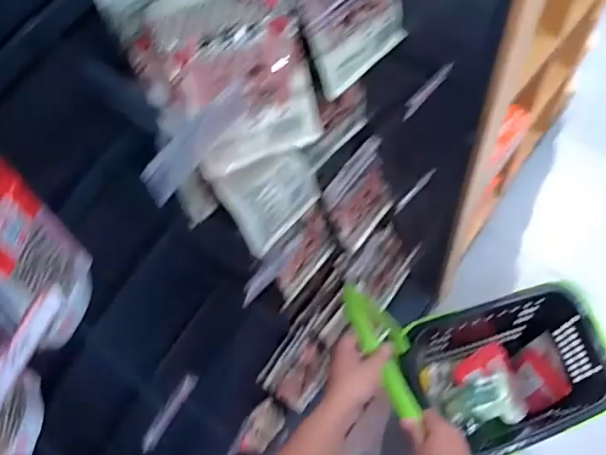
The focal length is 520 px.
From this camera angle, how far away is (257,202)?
2.920 ft

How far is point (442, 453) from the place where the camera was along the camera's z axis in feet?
1.853

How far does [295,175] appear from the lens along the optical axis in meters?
0.911

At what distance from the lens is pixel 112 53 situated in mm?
626

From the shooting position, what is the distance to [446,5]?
66.1 cm

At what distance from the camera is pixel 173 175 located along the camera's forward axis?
380 mm

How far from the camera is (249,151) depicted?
2.212 feet

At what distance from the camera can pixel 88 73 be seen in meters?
0.631
